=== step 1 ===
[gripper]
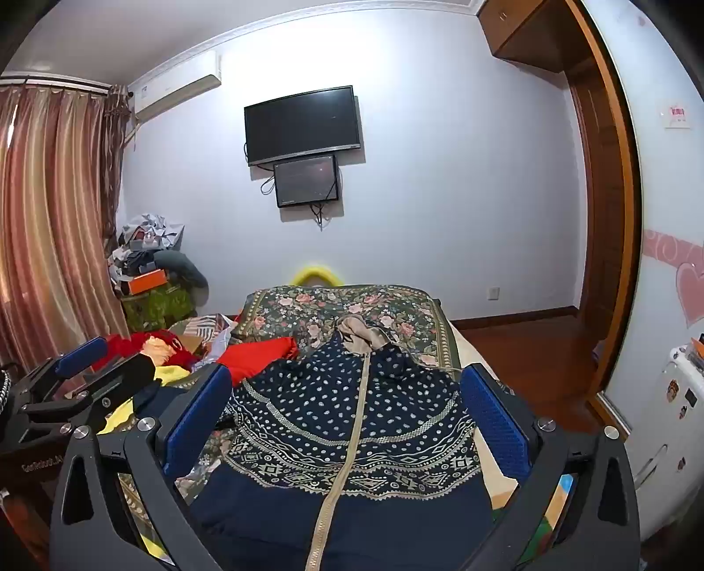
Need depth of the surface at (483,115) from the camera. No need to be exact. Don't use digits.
one hundred thirty-six centimetres

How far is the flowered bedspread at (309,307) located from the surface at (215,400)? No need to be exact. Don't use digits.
eighty-eight centimetres

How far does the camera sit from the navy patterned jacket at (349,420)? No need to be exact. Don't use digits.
forty-seven centimetres

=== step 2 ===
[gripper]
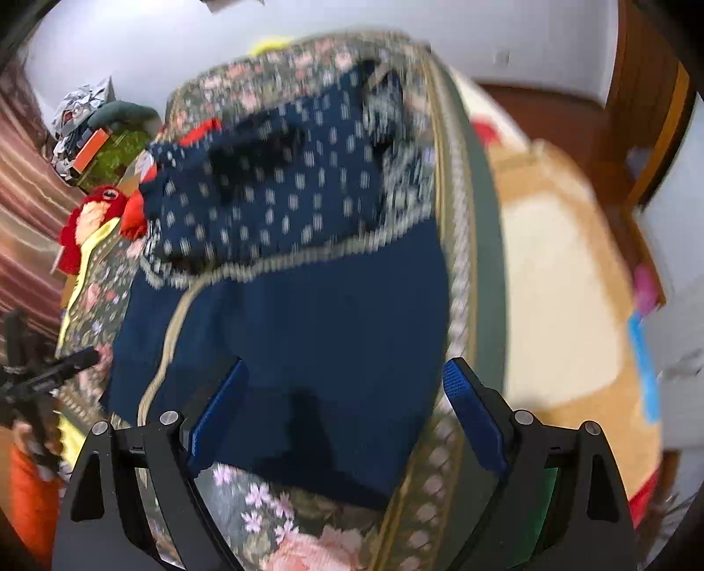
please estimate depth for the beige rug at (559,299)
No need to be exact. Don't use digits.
seventeen centimetres

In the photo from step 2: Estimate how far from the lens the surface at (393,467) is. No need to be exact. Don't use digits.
thirteen centimetres

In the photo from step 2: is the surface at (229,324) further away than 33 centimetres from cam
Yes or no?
no

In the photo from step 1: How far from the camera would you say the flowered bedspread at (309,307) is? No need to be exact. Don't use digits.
ninety-eight centimetres

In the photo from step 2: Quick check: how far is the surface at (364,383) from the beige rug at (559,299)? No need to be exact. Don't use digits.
seventeen centimetres

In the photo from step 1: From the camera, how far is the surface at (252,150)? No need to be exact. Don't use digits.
one hundred fifty-one centimetres

